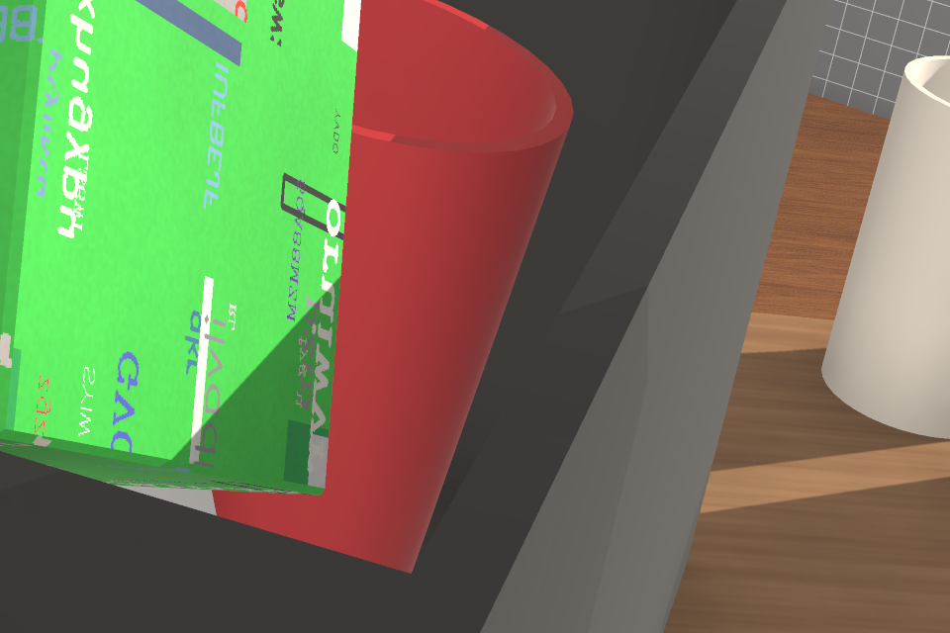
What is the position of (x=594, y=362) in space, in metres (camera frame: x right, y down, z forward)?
(0.012, 0.004, 0.199)

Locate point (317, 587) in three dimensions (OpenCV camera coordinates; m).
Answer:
(-0.012, 0.021, 0.157)

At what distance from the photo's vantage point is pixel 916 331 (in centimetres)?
66.8

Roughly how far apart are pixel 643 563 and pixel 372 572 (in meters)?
0.203

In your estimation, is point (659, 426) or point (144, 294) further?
point (659, 426)

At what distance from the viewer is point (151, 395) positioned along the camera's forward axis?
0.198 m

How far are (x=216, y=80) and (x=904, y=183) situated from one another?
0.478 metres

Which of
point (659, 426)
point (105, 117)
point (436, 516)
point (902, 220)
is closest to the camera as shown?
point (105, 117)

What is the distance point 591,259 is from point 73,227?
0.062 meters

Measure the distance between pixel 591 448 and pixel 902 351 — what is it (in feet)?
1.595

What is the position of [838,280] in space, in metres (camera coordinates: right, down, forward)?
(0.445, -0.044, 2.500)

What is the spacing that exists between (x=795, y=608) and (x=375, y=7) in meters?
0.272

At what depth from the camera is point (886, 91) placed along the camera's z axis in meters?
3.063

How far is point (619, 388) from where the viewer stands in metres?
0.217

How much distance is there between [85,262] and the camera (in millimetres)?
185

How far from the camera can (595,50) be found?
20.69 inches

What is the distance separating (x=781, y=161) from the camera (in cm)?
47.3

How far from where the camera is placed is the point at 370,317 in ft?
1.037

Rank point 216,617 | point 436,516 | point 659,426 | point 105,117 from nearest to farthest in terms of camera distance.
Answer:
point 216,617, point 105,117, point 659,426, point 436,516

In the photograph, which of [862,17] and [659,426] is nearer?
[659,426]

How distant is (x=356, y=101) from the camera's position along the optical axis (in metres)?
0.372

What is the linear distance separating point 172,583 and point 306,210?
0.269 feet

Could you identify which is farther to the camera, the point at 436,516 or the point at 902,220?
the point at 902,220
